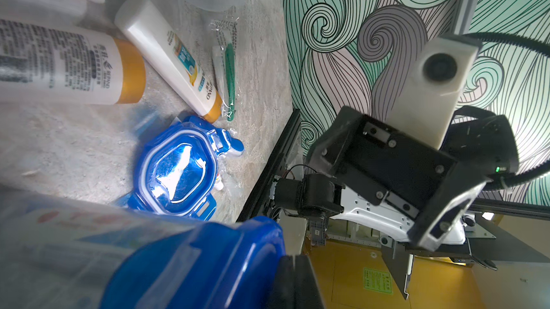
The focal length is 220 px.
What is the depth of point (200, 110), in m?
0.221
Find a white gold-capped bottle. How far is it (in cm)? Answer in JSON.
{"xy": [71, 63], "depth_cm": 11.2}
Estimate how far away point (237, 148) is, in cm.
29.0
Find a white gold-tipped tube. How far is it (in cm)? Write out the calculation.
Position in the image: (167, 53)
Edges: (157, 72), (186, 47)
Size in the image = √((186 − 157)² + (72 − 47)²) = 38 px
Physical size ≈ 3.1 cm
Depth = focal length × physical size / size in the image = 220 × 3.1 / 38 = 17.9 cm
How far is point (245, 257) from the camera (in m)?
0.071
